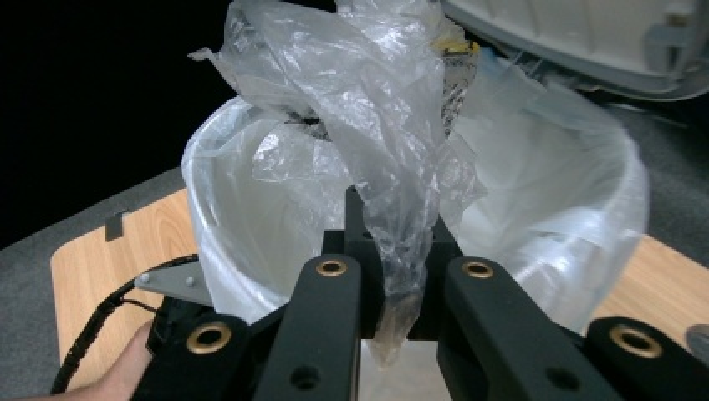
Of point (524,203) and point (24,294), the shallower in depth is point (524,203).
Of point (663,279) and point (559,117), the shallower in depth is point (559,117).
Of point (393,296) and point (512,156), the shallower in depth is point (393,296).
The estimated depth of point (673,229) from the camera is 115.1 centimetres.
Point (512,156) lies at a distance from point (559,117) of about 5.1 centimetres.
